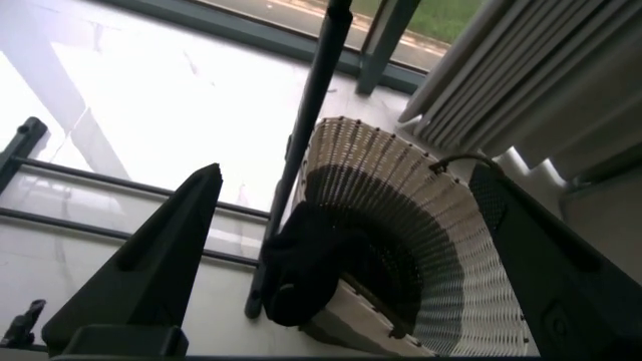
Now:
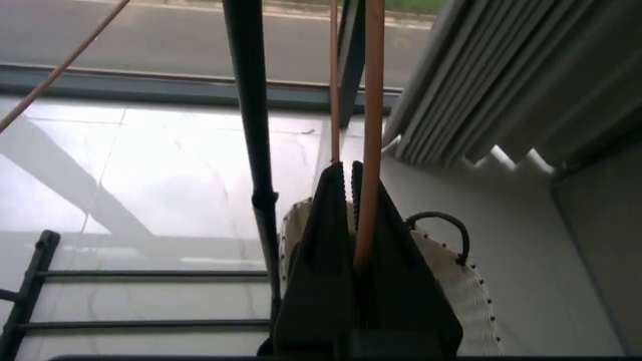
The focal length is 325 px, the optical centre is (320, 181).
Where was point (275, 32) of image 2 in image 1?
out of view
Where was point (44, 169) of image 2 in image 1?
[47, 59]
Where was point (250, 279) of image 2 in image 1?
[244, 216]
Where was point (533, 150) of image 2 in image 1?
[547, 160]
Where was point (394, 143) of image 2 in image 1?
[414, 122]
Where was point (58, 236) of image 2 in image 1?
[45, 126]
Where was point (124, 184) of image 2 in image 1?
[131, 93]
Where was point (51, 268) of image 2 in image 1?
[31, 156]
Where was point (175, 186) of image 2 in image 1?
[183, 107]
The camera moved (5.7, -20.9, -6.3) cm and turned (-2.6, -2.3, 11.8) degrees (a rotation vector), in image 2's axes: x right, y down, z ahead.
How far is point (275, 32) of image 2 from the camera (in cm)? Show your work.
Match in image 1: out of view, so can't triangulate
Estimated depth ≈ 107.9 cm
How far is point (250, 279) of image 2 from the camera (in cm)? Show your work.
Match in image 1: (244, 216)
Lens distortion: small
Without the rotation = (244, 216) rotated by (2.6, 2.3, -11.8) degrees = (265, 214)
Parallax in y = 214 − 279 = -65 px
Pixels from centre = 214 − 181 = 33 px
Depth = (focal length × move down − pixels from centre × move ahead) / parallax = (325 × (-20.9) − 33 × (-6.3)) / (-65) = (-6792.5 − (-207.9)) / (-65) = -6584.6 / (-65) = 101.3 cm
